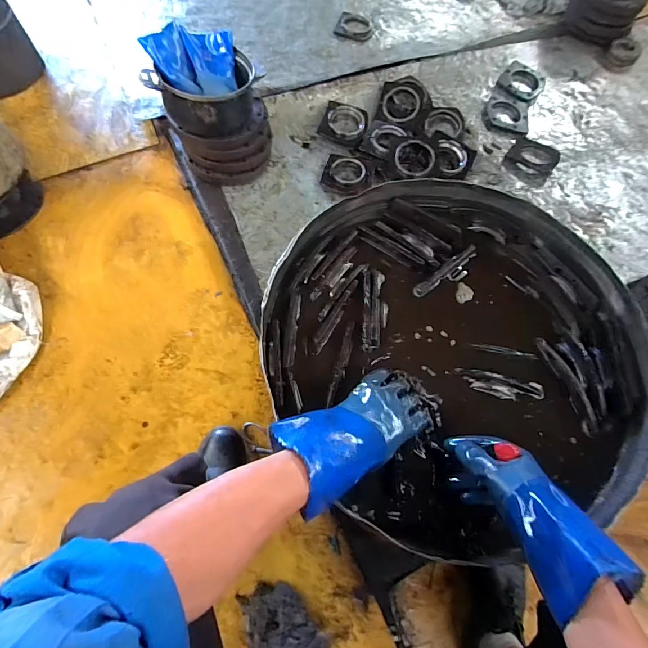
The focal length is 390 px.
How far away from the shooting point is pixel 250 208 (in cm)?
110.7

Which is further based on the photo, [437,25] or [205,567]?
[437,25]

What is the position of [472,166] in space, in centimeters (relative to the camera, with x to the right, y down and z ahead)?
(48.8, -51.7, 123.9)

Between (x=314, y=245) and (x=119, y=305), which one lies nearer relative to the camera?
(x=314, y=245)

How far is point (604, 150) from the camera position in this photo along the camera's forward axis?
1297 millimetres

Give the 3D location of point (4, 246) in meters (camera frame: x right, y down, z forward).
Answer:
(-0.870, -0.214, 1.075)

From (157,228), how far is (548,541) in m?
1.109

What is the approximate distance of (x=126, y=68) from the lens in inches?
51.60

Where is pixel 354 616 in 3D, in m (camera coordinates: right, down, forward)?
(0.059, 0.554, 0.774)

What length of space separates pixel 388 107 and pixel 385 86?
0.072 m

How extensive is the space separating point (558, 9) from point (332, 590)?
2178mm

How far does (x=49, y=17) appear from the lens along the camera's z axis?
55.37 inches

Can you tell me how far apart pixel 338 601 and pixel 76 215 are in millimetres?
1176

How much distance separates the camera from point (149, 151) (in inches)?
47.52

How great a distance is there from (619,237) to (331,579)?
1.292 metres

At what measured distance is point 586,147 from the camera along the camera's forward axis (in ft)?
4.205

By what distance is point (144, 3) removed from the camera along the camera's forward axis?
4.819 ft

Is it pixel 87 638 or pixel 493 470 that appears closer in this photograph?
pixel 87 638

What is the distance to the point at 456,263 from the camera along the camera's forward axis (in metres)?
0.650

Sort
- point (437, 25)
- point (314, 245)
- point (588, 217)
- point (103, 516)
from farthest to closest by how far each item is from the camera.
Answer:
point (437, 25)
point (588, 217)
point (314, 245)
point (103, 516)

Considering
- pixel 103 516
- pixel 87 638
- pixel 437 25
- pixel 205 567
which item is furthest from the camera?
pixel 437 25

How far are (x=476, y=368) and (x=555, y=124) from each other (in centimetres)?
121.0

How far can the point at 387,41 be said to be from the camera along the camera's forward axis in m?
1.474
